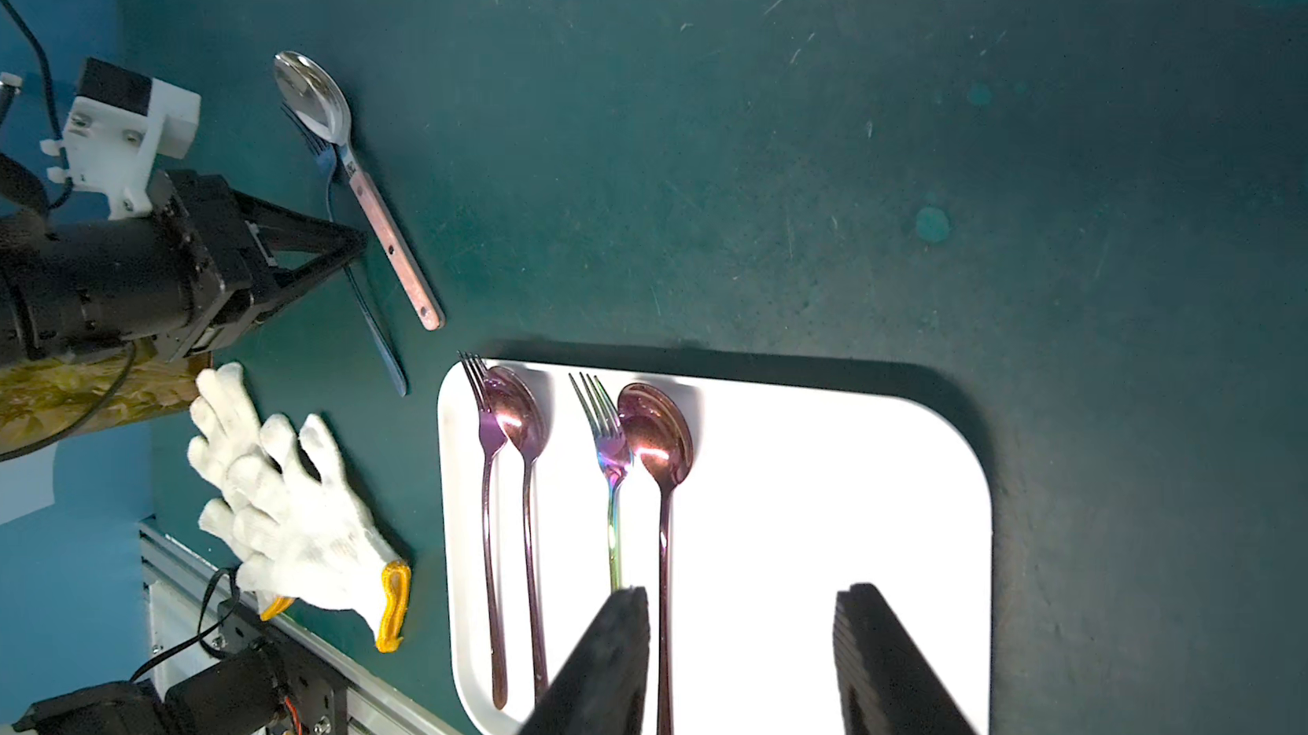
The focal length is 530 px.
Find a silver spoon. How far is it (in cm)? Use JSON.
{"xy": [303, 82], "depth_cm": 35.8}
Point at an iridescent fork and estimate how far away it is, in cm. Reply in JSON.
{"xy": [613, 456], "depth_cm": 28.1}
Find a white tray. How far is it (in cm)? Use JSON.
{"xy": [834, 492], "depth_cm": 23.0}
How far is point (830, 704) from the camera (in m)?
0.238
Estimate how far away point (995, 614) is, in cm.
20.6
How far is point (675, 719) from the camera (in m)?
0.277
